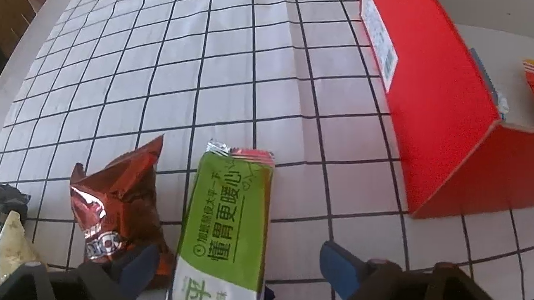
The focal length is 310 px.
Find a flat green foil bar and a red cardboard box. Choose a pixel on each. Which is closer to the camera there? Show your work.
Flat green foil bar: pixel (227, 236), depth: about 15.6 cm
Red cardboard box: pixel (433, 91), depth: about 12.8 cm
Compare the depths: 12.8 < 15.6
Answer: red cardboard box
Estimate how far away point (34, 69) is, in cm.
33.3
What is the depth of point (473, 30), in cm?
23.0
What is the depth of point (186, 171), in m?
0.217
